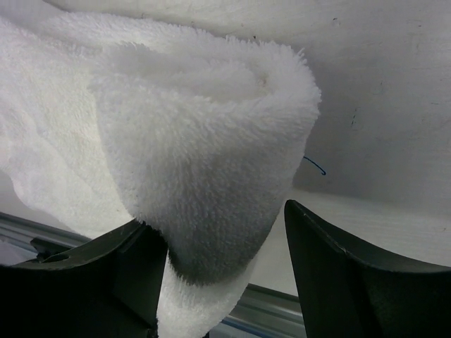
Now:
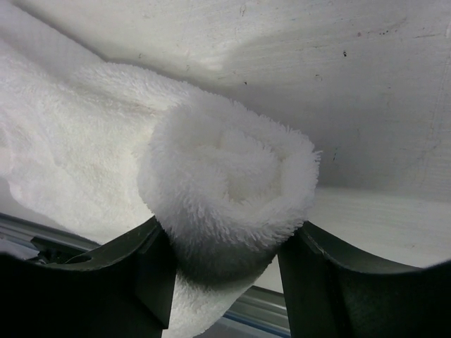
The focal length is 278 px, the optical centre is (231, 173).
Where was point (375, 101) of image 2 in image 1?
[403, 44]
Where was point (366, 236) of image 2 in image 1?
[389, 218]
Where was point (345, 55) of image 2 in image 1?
out of view
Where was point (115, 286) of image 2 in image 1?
on the gripper
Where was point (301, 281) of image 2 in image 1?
on the gripper
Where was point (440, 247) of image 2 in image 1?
out of view
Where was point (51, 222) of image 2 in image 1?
[51, 221]
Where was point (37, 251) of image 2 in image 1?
[36, 253]
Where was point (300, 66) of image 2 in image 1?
[315, 10]
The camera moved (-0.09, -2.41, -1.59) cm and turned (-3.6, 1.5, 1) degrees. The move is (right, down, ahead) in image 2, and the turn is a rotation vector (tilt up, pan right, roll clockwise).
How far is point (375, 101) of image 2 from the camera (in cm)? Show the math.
Match in image 1: (403, 44)
Lens distortion: small
Corrected for the turn = (403, 44) rotated by (3.6, -1.5, -1) degrees = (396, 21)
Disparity in y = 21 - 101 = -80 px
Pixels from centre = 21 - 173 = -152 px
Depth = (focal length × move down - pixels from centre × move ahead) / disparity = (278 × (-2.41) - (-152) × (-1.59)) / (-80) = (-669.98 - 241.68) / (-80) = -911.66 / (-80) = 11.4 cm
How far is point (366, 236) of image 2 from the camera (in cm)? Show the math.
Match in image 1: (389, 218)
Lens distortion: small
Corrected for the turn = (389, 218) rotated by (3.6, -1.5, -1) degrees = (379, 197)
Disparity in y = 197 - 236 = -39 px
Pixels from centre = 197 - 173 = 24 px
Depth = (focal length × move down - pixels from centre × move ahead) / disparity = (278 × (-2.41) - 24 × (-1.59)) / (-39) = (-669.98 - (-38.16)) / (-39) = -631.82 / (-39) = 16.2 cm
